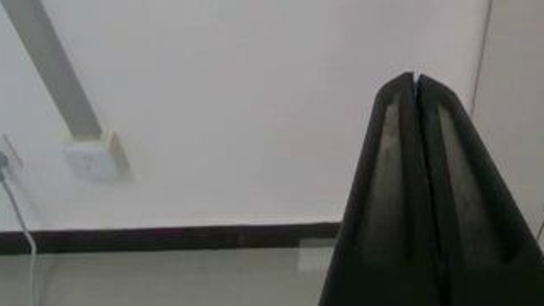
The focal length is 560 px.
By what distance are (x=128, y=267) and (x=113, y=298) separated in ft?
0.17

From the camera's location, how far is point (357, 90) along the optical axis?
681 millimetres

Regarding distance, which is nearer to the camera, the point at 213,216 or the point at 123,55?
the point at 123,55

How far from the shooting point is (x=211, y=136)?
2.494 feet

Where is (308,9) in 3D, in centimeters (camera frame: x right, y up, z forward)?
(4.0, 16.0, 60.8)

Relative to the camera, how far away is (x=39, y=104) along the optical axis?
0.74 metres

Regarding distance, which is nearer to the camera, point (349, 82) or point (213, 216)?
point (349, 82)

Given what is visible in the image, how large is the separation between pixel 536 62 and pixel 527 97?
0.04 metres

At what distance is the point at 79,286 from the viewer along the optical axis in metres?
0.93

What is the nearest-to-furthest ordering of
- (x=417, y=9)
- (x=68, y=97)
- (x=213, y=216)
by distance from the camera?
1. (x=417, y=9)
2. (x=68, y=97)
3. (x=213, y=216)

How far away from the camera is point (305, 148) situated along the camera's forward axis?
2.506 ft

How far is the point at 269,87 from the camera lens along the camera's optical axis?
692 millimetres

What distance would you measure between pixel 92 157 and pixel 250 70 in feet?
0.80

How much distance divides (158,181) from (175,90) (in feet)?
0.58

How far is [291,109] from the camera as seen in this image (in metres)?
0.71

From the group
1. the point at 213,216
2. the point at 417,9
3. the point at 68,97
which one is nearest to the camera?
the point at 417,9

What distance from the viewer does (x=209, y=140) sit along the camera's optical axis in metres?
0.77

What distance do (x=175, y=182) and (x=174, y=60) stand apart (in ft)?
0.72

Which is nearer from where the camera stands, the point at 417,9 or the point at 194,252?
the point at 417,9

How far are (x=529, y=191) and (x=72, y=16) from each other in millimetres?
514

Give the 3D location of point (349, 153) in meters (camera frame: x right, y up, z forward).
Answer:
(0.106, -0.001, 0.759)

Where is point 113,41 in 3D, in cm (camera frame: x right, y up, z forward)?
(-17.8, 12.8, 66.2)

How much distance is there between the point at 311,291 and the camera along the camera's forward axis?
86.7 centimetres
